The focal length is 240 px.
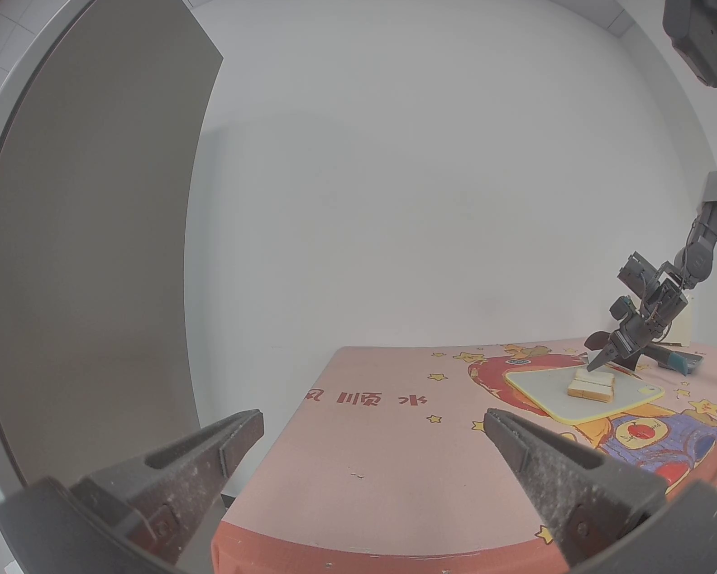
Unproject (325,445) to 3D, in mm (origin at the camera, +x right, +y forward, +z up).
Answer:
(-38, 229, -174)

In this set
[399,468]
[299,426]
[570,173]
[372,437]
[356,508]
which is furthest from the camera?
[570,173]

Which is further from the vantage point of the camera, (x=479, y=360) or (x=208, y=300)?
(x=208, y=300)

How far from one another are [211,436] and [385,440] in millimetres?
224

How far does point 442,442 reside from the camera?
22.1cm

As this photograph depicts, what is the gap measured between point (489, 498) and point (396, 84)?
104.0cm

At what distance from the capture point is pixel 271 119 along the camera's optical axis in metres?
0.700

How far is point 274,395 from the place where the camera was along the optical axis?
2.225 feet

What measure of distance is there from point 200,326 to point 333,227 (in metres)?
0.549

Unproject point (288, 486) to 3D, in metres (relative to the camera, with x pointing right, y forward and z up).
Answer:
(-0.063, 0.163, -0.173)

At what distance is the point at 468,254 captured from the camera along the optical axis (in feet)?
2.151

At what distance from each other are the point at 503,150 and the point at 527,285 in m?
0.458

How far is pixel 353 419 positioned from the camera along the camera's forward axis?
28.4 centimetres

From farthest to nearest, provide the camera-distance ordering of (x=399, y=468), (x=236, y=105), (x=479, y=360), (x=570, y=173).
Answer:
(x=236, y=105)
(x=570, y=173)
(x=479, y=360)
(x=399, y=468)

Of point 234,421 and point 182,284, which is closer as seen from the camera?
point 234,421

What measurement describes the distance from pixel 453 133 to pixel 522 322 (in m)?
0.646

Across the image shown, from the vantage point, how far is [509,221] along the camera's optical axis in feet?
2.130

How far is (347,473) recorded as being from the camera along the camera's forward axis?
184mm

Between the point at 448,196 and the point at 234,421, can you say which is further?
the point at 448,196

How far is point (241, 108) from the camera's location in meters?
0.710

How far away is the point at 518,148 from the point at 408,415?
0.892 meters

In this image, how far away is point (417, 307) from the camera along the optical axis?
0.662 meters

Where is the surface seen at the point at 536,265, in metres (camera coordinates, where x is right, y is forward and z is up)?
(0.563, 0.640, 0.075)
